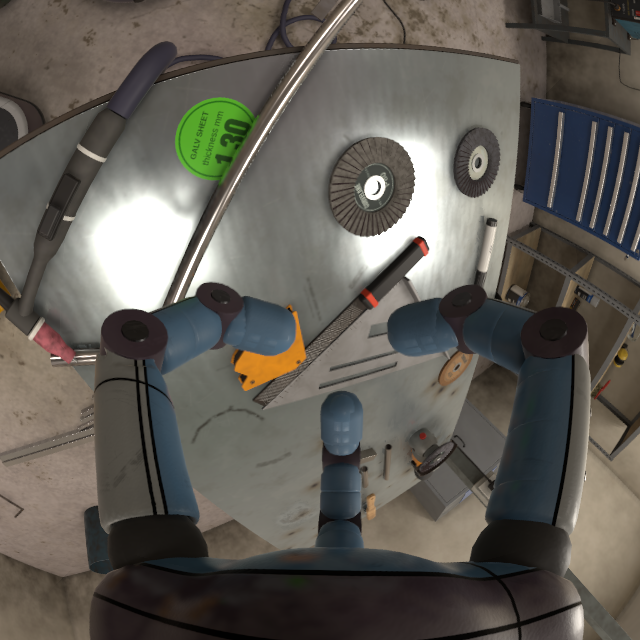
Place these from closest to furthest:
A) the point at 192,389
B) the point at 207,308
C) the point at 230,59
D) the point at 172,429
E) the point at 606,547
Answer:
1. the point at 172,429
2. the point at 207,308
3. the point at 230,59
4. the point at 192,389
5. the point at 606,547

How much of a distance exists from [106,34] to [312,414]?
1.171 meters

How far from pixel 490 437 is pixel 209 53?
2.829 m

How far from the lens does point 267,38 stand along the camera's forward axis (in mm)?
809

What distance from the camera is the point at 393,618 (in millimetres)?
20

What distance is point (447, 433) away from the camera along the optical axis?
886 millimetres

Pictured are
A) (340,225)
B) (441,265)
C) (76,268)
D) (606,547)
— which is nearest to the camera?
(76,268)

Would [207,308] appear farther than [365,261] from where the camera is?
No

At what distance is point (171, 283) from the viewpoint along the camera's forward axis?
0.865ft

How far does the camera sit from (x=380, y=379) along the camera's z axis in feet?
1.700

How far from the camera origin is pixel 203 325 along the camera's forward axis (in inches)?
3.54

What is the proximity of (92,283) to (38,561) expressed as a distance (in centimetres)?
342.4

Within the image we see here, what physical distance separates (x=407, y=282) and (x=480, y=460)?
2295 mm

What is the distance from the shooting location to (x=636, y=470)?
173.9 centimetres

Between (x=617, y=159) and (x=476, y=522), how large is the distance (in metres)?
2.675

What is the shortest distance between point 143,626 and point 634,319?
222.2cm

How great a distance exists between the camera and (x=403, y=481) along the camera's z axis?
95.4 cm

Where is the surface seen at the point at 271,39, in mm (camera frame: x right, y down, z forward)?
(-159, -921, 803)

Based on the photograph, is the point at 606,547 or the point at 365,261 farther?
the point at 606,547

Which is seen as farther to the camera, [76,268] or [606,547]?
[606,547]

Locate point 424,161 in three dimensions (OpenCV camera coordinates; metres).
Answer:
(0.116, -0.176, 0.326)

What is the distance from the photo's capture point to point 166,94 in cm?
18.3

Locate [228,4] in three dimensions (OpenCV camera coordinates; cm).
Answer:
(-29.1, -100.2, 68.0)
